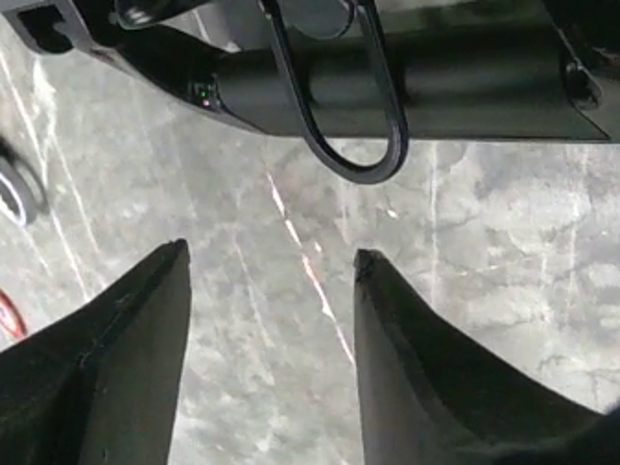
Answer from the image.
the point at column 137, row 15 further than 7.2 cm from cam
yes
Depth order question: does the point at column 242, row 8 come after the point at column 312, row 102 going away from the camera?
yes
How far does the camera sit from the point at column 128, row 137?
about 27.9 cm
I'm wondering how far the point at column 48, row 65 is from the point at column 312, row 102.
about 16.4 cm
Ranking the point at column 48, row 65 and the point at column 325, row 224 by distance from the camera, which comes out farther?
the point at column 48, row 65
